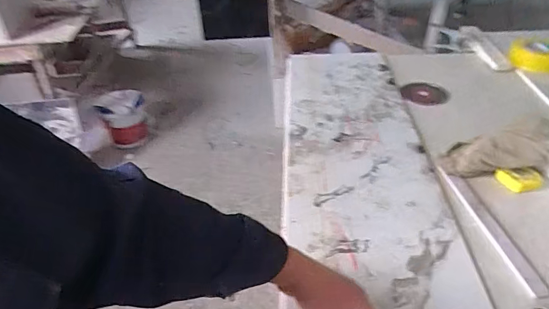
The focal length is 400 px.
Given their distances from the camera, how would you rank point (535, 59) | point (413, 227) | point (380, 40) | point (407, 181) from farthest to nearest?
point (380, 40)
point (535, 59)
point (407, 181)
point (413, 227)

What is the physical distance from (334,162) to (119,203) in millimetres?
546

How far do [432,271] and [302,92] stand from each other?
0.592 m

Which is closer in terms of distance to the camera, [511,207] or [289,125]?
[511,207]

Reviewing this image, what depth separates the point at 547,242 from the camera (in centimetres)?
61.7

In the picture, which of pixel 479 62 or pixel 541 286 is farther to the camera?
pixel 479 62

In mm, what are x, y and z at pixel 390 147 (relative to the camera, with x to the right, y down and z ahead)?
(241, -15, 840)

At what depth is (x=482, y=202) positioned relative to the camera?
0.706 meters

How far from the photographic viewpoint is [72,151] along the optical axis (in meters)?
0.312

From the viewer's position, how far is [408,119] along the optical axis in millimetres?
911

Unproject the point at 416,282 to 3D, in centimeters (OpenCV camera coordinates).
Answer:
(20.6, 18.6, 57.9)

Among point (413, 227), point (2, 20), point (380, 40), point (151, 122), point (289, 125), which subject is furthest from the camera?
point (151, 122)

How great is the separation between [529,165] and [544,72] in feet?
1.402

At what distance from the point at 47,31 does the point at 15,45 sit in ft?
0.558

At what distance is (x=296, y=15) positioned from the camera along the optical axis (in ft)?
8.973

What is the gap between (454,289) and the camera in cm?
56.1

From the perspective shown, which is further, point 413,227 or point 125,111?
point 125,111

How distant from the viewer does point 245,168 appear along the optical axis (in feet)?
7.860

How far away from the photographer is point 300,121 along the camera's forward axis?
3.128ft

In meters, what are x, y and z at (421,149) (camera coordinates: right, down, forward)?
(0.303, -0.011, 0.830)

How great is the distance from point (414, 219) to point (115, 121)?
85.94 inches

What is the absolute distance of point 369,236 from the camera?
654 millimetres

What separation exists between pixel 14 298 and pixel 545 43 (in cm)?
124.3
